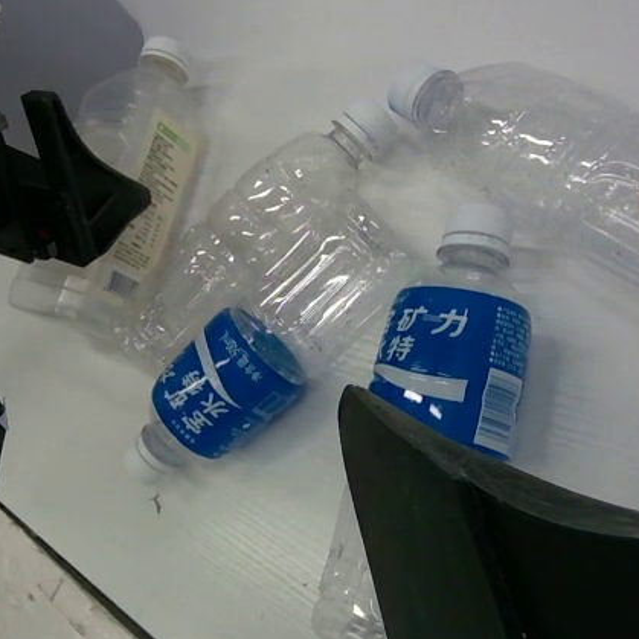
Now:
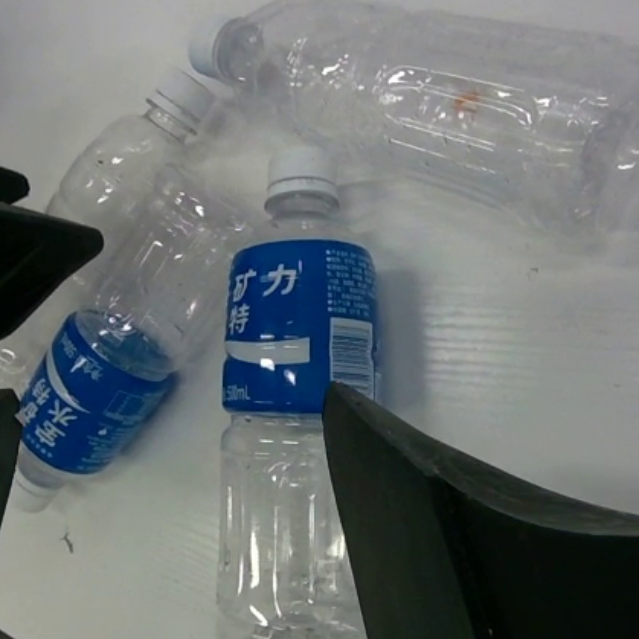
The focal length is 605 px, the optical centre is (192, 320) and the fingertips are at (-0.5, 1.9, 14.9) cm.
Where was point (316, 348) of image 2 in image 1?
[471, 391]
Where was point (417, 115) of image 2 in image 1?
[624, 209]
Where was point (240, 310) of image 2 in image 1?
[403, 340]
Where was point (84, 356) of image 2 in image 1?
[247, 356]
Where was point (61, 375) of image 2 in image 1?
[218, 370]
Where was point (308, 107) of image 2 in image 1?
[507, 173]
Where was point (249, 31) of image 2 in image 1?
[460, 87]
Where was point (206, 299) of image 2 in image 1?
[358, 320]
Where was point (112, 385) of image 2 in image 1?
[269, 386]
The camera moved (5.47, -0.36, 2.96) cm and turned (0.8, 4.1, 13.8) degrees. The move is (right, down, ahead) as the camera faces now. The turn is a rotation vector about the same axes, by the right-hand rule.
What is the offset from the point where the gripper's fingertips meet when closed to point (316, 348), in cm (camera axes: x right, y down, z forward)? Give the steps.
In image 1: (471, 391)
Lens distortion: small
With the camera's turn undone = (471, 391) rotated by (-0.8, -4.1, -13.8) degrees = (430, 336)
Parallax in x = 430 - 316 = 114 px
Pixels from centre = 430 - 192 = 238 px
Depth = (focal length × move right - pixels from centre × move ahead) / parallax = (605 × 5.47 - 238 × 2.96) / 114 = (3309.35 - 704.48) / 114 = 2604.87 / 114 = 22.8 cm
Right of the camera = (x - centre x) × depth / focal length = (316 - 192) × 22.8 / 605 = 4.7 cm
Down from the camera = (y - centre y) × depth / focal length = (348 - 320) × 22.8 / 605 = 1.1 cm
Offset = (right, down, depth) - fingertips = (4.7, 1.1, 22.8) - (-0.5, 1.9, 14.9) = (5.2, -0.8, 7.9) cm
Between the fingers? no
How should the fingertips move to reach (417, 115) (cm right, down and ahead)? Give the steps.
In image 1: (624, 209)
Lens distortion: small
With the camera's turn undone = (624, 209) rotated by (-0.8, -4.1, -13.8) degrees = (525, 132)
Parallax in x = 525 - 417 = 108 px
Pixels from centre = 525 - 192 = 333 px
Depth = (focal length × move right - pixels from centre × move ahead) / parallax = (605 × 5.47 - 333 × 2.96) / 108 = (3309.35 - 985.68) / 108 = 2323.67 / 108 = 21.5 cm
Right of the camera ≈ 8.1 cm
Down from the camera ≈ -7.4 cm
Offset = (right, down, depth) - fingertips = (8.1, -7.4, 21.5) - (-0.5, 1.9, 14.9) = (8.6, -9.3, 6.6) cm
Between the fingers? no
